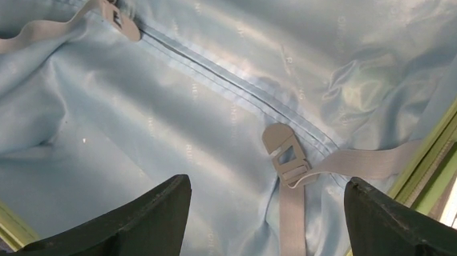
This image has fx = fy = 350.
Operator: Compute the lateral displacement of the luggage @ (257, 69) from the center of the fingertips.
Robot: Left 1.0 cm.
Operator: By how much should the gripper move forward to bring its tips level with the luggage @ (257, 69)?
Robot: Approx. 18.8 cm.
